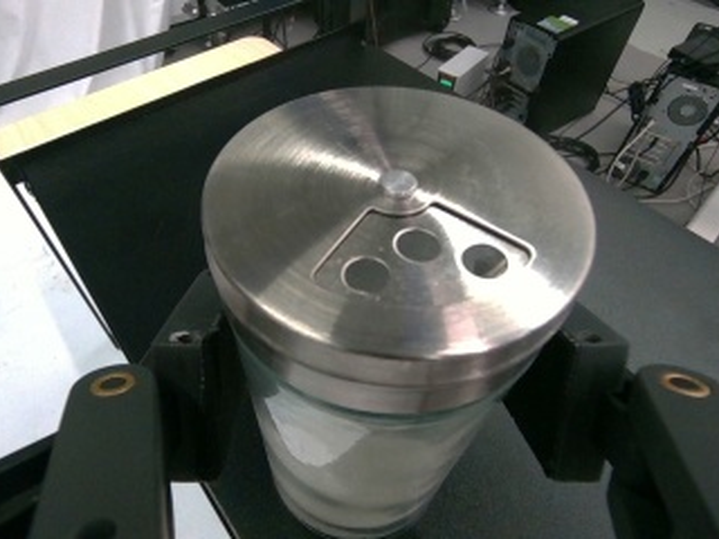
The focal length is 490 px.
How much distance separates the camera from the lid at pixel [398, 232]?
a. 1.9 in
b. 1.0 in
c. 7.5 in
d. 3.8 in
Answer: a
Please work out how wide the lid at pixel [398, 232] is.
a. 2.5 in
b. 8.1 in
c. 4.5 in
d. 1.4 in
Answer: d
